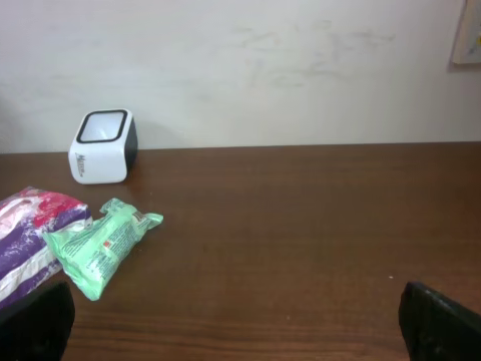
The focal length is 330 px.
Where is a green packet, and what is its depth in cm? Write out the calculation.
Position in the image: (100, 246)
Endpoints: (66, 273), (124, 203)
Size in pixels = √((124 − 66)² + (273 − 203)²) = 91 px
Actual size ≈ 9.6 cm
Distance = focal length × actual size ÷ size in pixels = 330 × 9.6 ÷ 91 = 34.8 cm
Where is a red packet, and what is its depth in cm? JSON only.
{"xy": [0, 241], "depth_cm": 31.6}
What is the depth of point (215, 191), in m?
0.498
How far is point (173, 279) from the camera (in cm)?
34.1
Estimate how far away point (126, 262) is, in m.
0.367
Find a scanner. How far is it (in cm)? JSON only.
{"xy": [102, 146], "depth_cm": 50.9}
